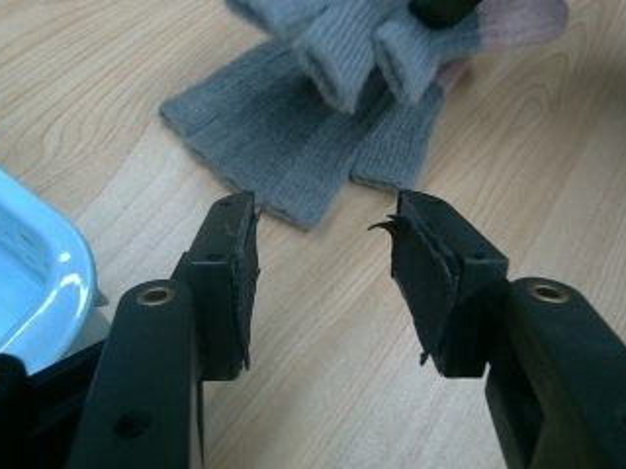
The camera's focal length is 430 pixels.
which is nearer, pixel (478, 126) or pixel (360, 159)
Answer:
pixel (360, 159)
The gloves seen at (294, 147) — depth (inches)? Round it.
Answer:
8 inches
How far does pixel (353, 280) lie from the point of view of this shot (inches)? Round it.
Answer:
7 inches
What's the distance from my viewpoint to pixel (223, 122) (inches)? Round it.
Answer:
8 inches
In this picture, how far from the camera is pixel (180, 73) (inches)? Round it.
Answer:
8 inches
Find the distance between pixel (329, 397) and the camera. Measure in inches. Round it.
Answer:
6 inches
From where this photo was taken, how far away is pixel (452, 284) (inches)? Round it.
Answer:
3 inches
Give me the direct distance from pixel (452, 284) to the gloves seen at (294, 147). Measure in inches. Round it.
Answer:
5 inches
